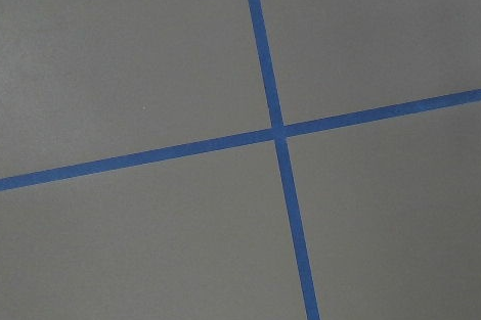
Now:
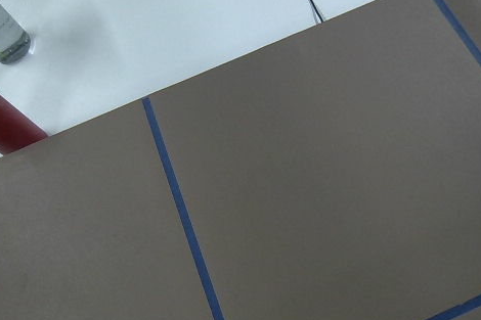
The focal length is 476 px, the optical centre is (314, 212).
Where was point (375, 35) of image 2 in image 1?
out of view
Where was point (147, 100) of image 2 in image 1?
out of view
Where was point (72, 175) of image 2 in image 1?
out of view
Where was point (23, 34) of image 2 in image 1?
out of view
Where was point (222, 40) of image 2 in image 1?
out of view
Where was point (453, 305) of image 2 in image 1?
out of view
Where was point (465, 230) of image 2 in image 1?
out of view
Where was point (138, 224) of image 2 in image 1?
out of view
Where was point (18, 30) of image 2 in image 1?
out of view
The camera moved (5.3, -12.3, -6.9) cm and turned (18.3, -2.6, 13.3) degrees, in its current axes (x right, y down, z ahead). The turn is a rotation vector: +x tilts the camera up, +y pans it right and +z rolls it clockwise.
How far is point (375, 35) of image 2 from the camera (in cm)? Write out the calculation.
Same point in image 1: out of view, so can't triangulate
Estimated depth ≈ 60.9 cm
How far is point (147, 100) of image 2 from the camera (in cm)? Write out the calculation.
Same point in image 1: out of view, so can't triangulate
Estimated depth ≈ 61.1 cm
